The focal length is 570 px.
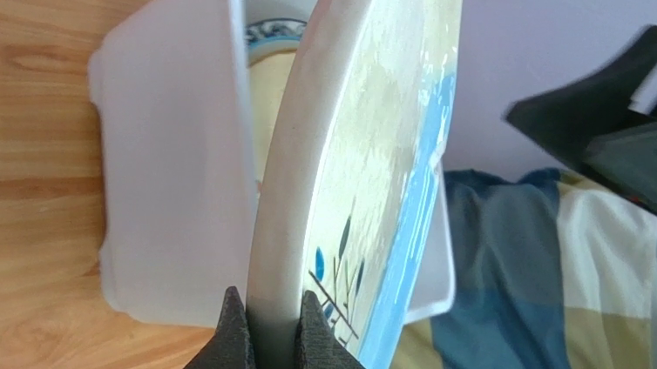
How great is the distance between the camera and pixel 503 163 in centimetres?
82.0

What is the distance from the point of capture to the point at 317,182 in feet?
0.378

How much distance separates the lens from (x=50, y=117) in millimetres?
401

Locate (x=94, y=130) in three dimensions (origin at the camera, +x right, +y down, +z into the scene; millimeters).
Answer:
(-184, -42, 434)

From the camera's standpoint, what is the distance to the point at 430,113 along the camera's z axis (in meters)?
0.262

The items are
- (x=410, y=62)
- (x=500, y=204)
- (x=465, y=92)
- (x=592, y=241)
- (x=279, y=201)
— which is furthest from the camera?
(x=465, y=92)

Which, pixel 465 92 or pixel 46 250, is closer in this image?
pixel 46 250

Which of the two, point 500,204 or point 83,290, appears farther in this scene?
point 500,204

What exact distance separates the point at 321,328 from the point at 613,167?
228 mm

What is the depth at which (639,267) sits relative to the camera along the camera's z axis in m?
0.603

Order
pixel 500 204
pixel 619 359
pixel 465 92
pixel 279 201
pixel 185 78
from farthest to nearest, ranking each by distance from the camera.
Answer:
pixel 465 92
pixel 500 204
pixel 619 359
pixel 185 78
pixel 279 201

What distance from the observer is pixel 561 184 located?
2.241 feet

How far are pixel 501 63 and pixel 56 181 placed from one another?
63.8 cm

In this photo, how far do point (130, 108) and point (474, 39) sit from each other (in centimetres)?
58.7

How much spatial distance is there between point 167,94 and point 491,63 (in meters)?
0.582

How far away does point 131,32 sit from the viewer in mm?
402

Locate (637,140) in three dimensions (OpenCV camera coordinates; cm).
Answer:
(14.7, -2.0, 28.4)

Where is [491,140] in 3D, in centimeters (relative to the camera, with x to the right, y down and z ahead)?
(22.8, -6.1, 82.9)

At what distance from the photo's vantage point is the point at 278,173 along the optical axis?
11.4cm

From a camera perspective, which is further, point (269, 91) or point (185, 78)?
point (269, 91)

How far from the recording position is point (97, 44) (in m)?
0.452

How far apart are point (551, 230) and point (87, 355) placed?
49.1 cm

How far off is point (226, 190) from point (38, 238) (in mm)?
151
